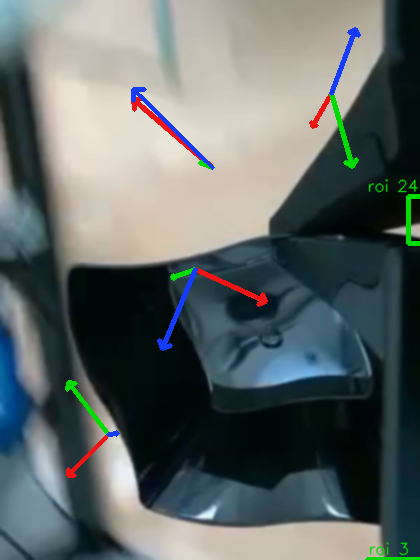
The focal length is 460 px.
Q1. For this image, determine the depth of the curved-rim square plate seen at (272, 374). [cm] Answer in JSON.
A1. {"estimate_cm": 15.1}

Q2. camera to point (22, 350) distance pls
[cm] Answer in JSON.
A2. {"estimate_cm": 60.9}

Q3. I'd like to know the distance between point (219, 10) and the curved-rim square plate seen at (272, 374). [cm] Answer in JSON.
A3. {"estimate_cm": 29.6}

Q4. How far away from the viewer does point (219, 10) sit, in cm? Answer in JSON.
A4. {"estimate_cm": 34.0}

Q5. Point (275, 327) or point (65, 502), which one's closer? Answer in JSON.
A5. {"estimate": "point (275, 327)"}

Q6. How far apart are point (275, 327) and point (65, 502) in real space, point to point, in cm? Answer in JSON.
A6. {"estimate_cm": 56.7}

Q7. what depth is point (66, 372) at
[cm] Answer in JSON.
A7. {"estimate_cm": 55.4}

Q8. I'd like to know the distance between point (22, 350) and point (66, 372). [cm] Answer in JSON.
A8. {"estimate_cm": 9.5}

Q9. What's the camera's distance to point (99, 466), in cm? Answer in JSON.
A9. {"estimate_cm": 55.7}

